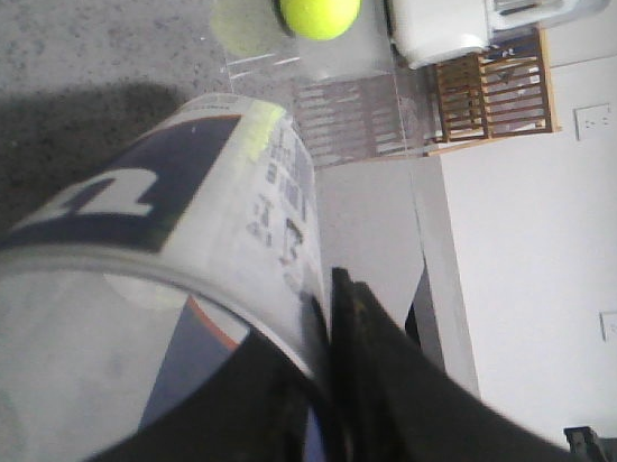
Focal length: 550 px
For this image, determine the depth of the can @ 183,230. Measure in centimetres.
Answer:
Its depth is about 9.7 centimetres.
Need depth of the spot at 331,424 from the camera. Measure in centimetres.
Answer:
Around 9.4 centimetres.
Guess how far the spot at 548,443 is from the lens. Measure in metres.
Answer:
It's 0.066 metres away.
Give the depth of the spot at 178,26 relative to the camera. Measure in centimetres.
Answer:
Approximately 28.4 centimetres.
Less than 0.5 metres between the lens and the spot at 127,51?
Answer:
yes
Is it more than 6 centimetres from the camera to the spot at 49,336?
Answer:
yes
